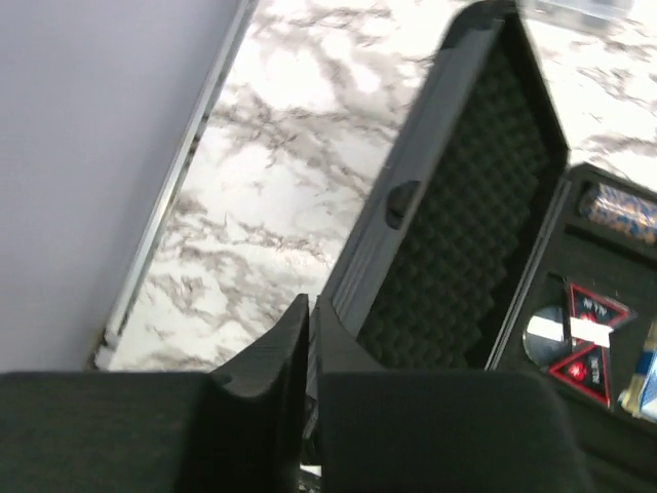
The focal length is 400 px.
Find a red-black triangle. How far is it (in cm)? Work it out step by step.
Location: (582, 370)
Opposite edges: (577, 389), (602, 348)
Apparent size = √((602 - 577)² + (389 - 348)²) = 48 px
Real size ≈ 4.6 cm
Depth = focal length · real size / apparent size = 400 · 4.6 / 48 = 38.3 cm
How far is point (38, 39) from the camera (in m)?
0.294
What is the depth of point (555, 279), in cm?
40.0
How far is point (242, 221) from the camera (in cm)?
46.6
